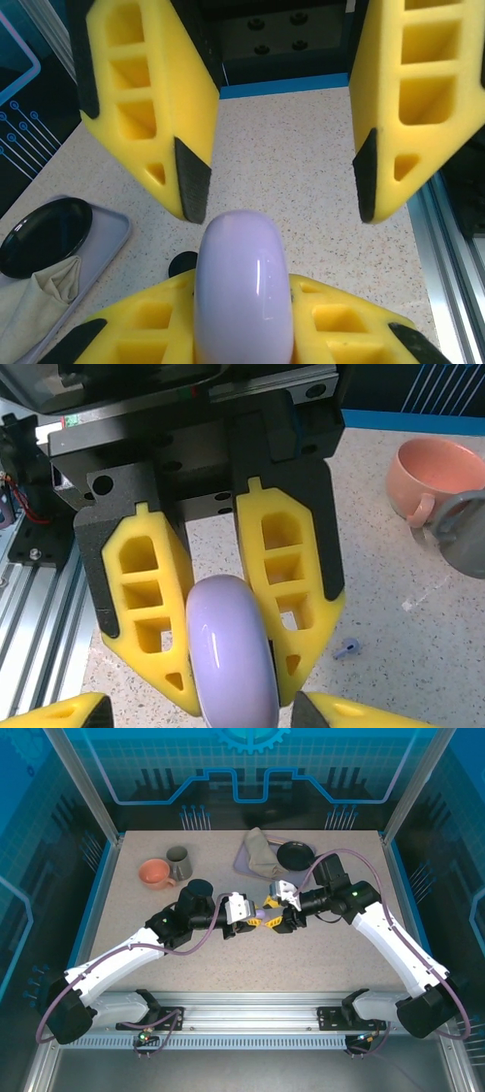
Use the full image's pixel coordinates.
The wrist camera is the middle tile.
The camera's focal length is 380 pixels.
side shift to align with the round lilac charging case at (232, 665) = Right 0.7 cm.
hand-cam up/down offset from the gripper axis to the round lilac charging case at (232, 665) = Up 1.4 cm.
